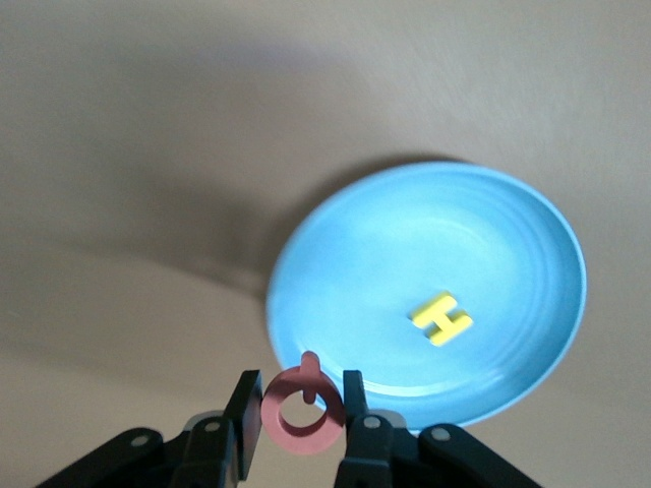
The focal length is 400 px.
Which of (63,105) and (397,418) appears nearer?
(397,418)

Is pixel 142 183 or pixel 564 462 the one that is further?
pixel 564 462

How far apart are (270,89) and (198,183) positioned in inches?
2.74

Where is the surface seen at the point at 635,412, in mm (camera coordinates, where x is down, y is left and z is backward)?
(134, -247, -313)

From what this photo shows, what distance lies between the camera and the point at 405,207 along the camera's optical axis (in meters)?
0.235

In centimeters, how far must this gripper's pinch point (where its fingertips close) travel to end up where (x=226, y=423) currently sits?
5.2

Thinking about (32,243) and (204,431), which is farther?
(32,243)

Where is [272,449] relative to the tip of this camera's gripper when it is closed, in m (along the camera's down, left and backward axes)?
(0.110, 0.036, -0.162)

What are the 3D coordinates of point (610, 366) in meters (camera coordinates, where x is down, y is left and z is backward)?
(0.092, -0.214, -0.295)

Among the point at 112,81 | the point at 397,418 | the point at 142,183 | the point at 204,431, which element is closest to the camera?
the point at 204,431

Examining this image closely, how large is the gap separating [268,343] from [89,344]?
129 millimetres

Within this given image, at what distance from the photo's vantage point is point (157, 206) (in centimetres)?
24.2

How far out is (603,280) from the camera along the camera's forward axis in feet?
0.872

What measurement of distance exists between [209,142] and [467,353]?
0.221 metres

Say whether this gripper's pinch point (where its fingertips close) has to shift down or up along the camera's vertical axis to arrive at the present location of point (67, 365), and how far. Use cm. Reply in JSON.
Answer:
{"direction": "down", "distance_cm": 2.9}

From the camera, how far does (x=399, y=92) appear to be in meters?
0.217

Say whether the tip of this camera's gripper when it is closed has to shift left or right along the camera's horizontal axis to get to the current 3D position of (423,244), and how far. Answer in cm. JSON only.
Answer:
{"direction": "right", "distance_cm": 7.1}

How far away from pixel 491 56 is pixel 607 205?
12.2cm

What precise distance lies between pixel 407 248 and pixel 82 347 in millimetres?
241

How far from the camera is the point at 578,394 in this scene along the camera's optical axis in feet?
1.002

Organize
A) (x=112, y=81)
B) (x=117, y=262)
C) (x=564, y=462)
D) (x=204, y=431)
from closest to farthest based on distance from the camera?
(x=204, y=431), (x=112, y=81), (x=117, y=262), (x=564, y=462)

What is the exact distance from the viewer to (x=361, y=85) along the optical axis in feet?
0.709

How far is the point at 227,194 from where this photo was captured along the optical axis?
0.239 m

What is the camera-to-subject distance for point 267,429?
5.95 inches

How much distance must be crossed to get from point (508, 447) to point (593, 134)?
0.836 ft

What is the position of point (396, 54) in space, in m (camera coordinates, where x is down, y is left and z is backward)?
(-0.103, -0.037, -0.210)

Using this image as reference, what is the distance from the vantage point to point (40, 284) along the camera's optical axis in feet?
0.858
